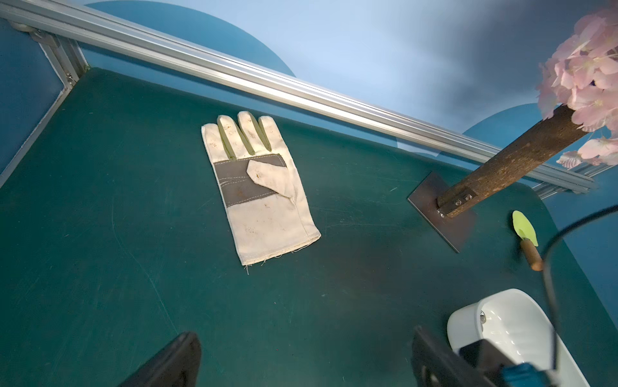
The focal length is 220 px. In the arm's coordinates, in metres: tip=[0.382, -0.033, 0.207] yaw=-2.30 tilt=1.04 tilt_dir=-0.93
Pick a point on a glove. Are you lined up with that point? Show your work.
Glove: pixel (258, 179)
Where the gripper would land, going straight down: (252, 340)
Gap right in the image ≈ -0.018 m, after correcting for the viewing angle (in raw pixels, the point is right of the landing spot)
Gap up in the image ≈ 0.204 m
Image right, in the arm's axes = (cos(yaw), sin(yaw)) = (cos(-2.30), sin(-2.30)) = (-0.666, -0.746)
Image up, in the arm's axes = (-sin(yaw), cos(yaw)) = (0.746, -0.666)
Move = gap right · image right + gap up · image up = -0.018 · (-0.666, -0.746) + 0.204 · (0.746, -0.666) = (0.164, -0.122) m
Goal = tip + move = (0.382, -0.033) + (0.164, -0.122) = (0.546, -0.155) m
Length of the move = √(0.164² + (-0.122)²) = 0.204 m
Lined up (within 0.02 m)? 0.204 ≥ 0.02, so no
